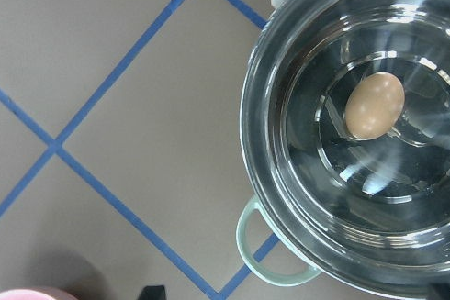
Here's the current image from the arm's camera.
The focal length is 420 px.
Is the tan egg thinner than 3 inches across?
Answer: Yep.
Which way in the image, up or down, should the robot move the tan egg to put it at the pot @ <440, 199>?
Answer: down
